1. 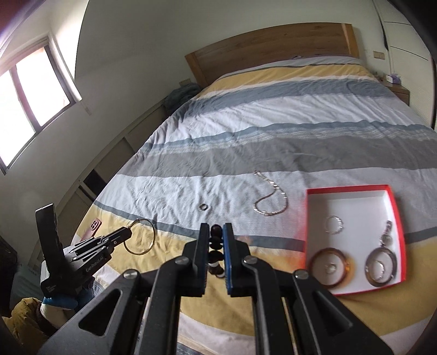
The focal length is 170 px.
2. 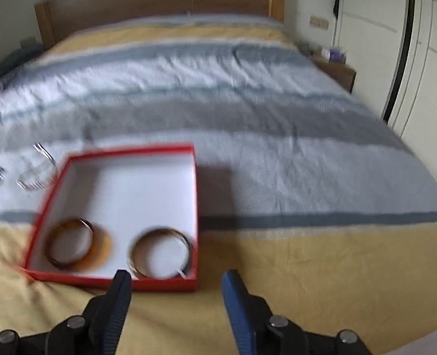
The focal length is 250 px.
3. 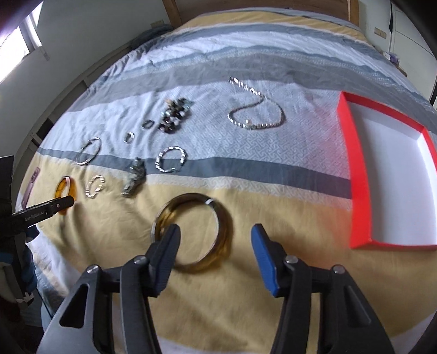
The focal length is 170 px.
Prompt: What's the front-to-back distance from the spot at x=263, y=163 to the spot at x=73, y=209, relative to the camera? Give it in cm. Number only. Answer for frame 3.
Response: 2.8

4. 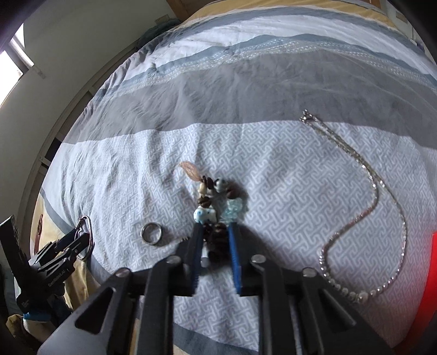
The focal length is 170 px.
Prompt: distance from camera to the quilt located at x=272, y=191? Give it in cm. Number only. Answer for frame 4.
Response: 10.8

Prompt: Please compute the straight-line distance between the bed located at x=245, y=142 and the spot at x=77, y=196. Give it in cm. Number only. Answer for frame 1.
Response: 137.1

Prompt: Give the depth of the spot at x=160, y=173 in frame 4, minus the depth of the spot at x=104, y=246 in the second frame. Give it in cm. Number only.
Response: -11.0

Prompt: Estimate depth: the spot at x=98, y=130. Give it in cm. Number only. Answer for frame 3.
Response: 30.2

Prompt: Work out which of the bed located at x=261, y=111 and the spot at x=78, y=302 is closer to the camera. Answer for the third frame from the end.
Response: spot at x=78, y=302

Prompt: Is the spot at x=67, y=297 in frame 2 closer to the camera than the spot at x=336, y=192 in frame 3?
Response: no

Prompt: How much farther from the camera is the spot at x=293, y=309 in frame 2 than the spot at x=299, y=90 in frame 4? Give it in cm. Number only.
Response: 8.4

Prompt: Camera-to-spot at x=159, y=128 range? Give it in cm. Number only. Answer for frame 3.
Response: 24.0

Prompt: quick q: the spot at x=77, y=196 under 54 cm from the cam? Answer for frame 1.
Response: no

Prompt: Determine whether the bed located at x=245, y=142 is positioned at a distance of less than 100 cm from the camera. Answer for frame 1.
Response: yes

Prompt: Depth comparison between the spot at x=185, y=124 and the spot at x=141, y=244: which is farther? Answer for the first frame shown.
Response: spot at x=185, y=124

